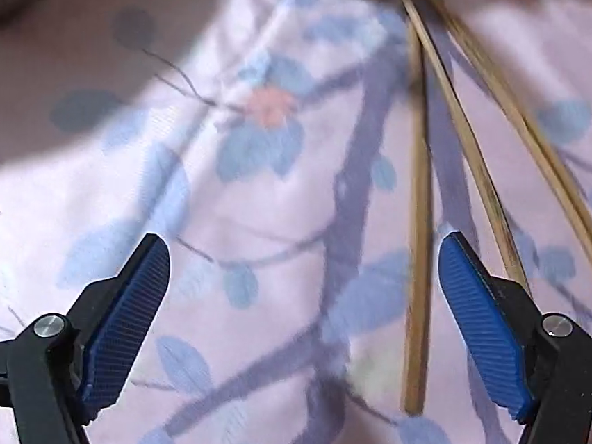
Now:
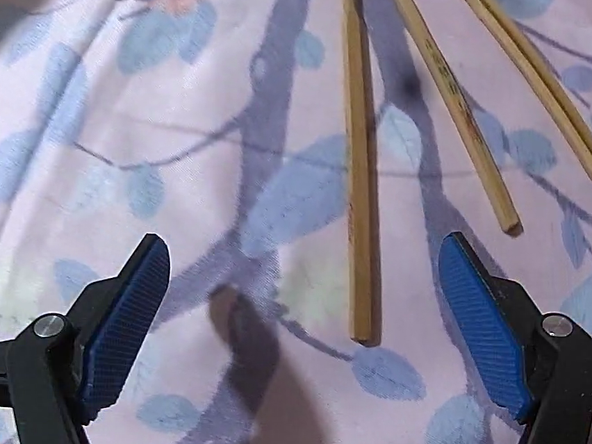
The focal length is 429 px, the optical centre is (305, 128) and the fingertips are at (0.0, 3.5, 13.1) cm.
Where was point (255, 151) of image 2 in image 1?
[336, 261]
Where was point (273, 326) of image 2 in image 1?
[341, 398]
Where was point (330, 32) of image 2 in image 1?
[401, 157]
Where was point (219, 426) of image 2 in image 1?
out of view
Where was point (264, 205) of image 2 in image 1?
[342, 305]
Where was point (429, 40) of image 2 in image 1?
[482, 167]
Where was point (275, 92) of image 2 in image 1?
[354, 211]
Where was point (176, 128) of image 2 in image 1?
[269, 236]
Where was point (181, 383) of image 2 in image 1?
[261, 437]
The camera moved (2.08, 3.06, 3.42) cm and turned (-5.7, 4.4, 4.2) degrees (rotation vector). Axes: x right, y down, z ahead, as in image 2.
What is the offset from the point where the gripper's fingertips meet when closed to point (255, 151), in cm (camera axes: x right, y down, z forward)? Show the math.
Match in image 1: (336, 261)
Lens distortion: small
Corrected for the turn = (336, 261) rotated by (5.7, -4.4, -4.2) degrees = (310, 214)
Parallax in y = 214 - 151 = 63 px
Pixels from centre = 214 - 128 = 86 px
Depth = (focal length * move down - pixels from centre * move ahead) / parallax = (429 * 3.06 - 86 * 3.42) / 63 = (1312.74 - 294.12) / 63 = 1018.62 / 63 = 16.2 cm
Right of the camera = (x - centre x) * depth / focal length = (255 - 305) * 16.2 / 429 = -1.9 cm
Down from the camera = (y - centre y) * depth / focal length = (151 - 128) * 16.2 / 429 = 0.9 cm
Offset = (right, down, depth) - fingertips = (-1.9, 0.9, 16.2) - (0.0, 3.5, 13.1) = (-1.9, -2.6, 3.1) cm
Would closing now pinch that exact spot? no
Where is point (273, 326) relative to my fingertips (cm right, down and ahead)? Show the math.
Match in image 1: (341, 398)
Lens distortion: too large to triangulate
Estimated depth ≈ 12.8 cm
Right of the camera ≈ -1.1 cm
Down from the camera ≈ 6.4 cm
Offset = (right, down, depth) - fingertips = (-1.1, 6.4, 12.8) - (0.0, 3.5, 13.1) = (-1.1, 2.9, -0.3) cm
Would closing now pinch that exact spot? no
